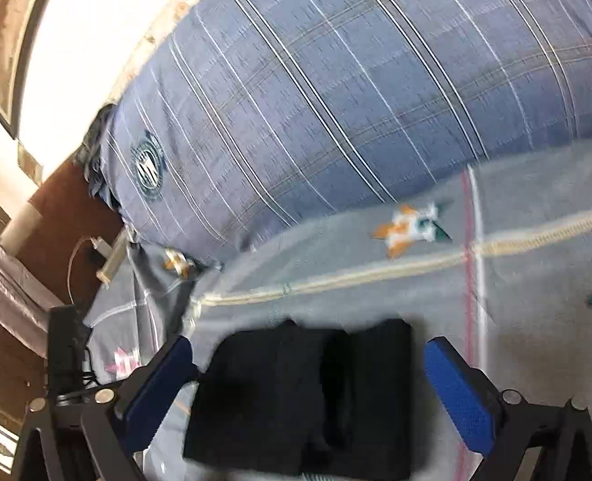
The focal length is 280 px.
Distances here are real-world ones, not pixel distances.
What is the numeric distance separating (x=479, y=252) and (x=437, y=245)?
0.158 feet

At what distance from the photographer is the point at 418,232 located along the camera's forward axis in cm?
28.1

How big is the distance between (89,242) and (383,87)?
2.572 feet

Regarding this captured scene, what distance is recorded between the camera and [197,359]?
0.377 m

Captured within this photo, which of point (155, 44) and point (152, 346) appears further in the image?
point (155, 44)

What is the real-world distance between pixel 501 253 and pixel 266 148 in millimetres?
330

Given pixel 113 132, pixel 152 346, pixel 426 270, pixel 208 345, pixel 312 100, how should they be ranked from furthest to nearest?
1. pixel 113 132
2. pixel 152 346
3. pixel 208 345
4. pixel 312 100
5. pixel 426 270

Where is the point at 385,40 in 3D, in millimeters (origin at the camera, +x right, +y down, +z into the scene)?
(103, -238, 253)

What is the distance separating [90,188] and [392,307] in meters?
0.831

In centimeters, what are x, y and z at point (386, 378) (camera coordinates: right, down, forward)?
(5.6, 8.5, 15.2)

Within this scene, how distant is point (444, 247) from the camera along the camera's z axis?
9.43 inches

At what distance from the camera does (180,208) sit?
53.3cm

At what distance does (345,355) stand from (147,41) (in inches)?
34.39

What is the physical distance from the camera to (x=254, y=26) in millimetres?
304

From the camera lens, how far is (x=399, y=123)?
0.986 ft

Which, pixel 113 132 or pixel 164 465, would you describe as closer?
pixel 164 465

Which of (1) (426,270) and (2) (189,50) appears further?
(2) (189,50)

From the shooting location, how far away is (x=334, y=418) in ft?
0.487

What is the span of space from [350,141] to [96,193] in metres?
0.740

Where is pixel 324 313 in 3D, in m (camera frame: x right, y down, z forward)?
(0.030, 0.076, 0.281)

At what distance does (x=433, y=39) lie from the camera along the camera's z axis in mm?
227

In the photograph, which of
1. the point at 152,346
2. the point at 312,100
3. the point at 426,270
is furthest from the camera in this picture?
the point at 152,346

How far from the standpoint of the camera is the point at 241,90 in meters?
0.361
